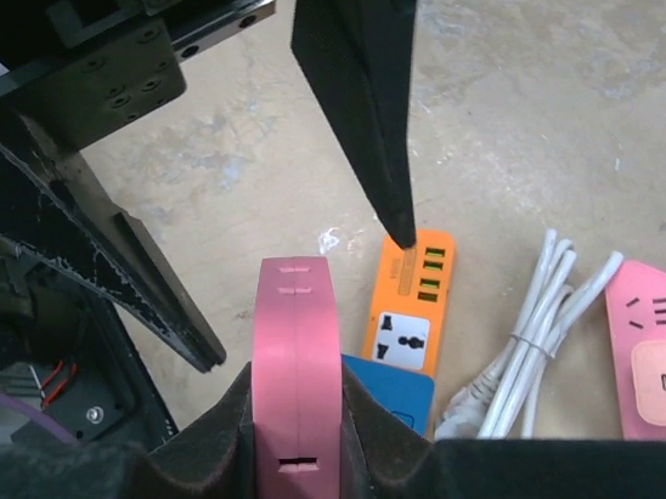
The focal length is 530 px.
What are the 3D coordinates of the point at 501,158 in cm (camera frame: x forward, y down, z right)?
(40.3, -6.8, 12.5)

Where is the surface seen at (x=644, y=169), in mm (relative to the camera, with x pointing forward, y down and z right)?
(378, -55, 216)

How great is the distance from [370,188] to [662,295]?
9.58 inches

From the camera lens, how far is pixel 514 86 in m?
0.416

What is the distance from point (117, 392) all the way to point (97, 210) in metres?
0.323

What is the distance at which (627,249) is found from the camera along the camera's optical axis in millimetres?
366

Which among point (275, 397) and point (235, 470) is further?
point (275, 397)

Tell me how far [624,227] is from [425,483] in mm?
386

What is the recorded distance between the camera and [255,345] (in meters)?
0.099

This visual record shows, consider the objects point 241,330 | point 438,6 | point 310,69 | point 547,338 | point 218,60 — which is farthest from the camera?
point 218,60

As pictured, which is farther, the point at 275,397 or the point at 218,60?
the point at 218,60

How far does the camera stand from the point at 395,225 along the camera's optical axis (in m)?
0.163

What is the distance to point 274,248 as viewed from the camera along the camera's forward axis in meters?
0.424

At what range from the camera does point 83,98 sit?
0.440 feet

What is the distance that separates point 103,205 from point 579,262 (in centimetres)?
32.6

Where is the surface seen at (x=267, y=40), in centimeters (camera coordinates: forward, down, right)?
(48.2, -18.9, -5.9)

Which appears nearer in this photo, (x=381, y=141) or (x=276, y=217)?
(x=381, y=141)

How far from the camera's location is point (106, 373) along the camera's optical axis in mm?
414

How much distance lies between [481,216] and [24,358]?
0.351 meters

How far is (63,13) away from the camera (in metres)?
0.114

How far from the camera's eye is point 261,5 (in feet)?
0.515

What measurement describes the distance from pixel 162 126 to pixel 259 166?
10.9cm

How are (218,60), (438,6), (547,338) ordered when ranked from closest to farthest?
(547,338)
(438,6)
(218,60)
